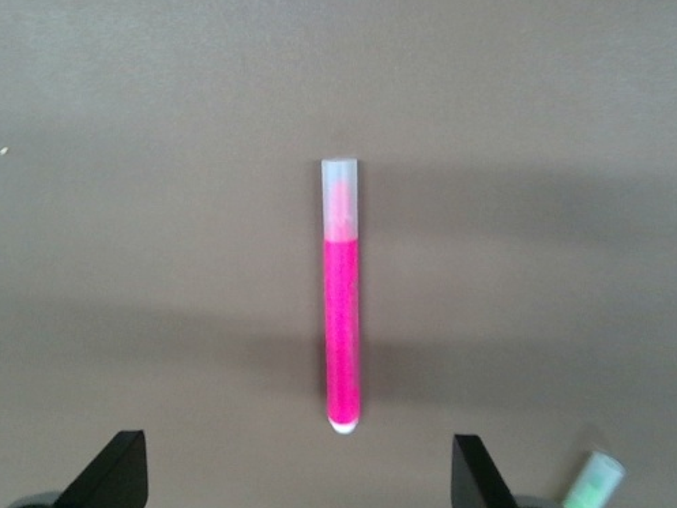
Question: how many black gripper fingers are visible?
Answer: Two fingers

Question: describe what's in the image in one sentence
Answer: A bright pink marker with a translucent cap lies on a plain grey-brown surface between two black gripper fingers, with part of a green capped item at the bottom right.

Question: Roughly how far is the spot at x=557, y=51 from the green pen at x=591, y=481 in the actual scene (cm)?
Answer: Around 21cm, point to point.

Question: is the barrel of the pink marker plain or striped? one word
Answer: Plain

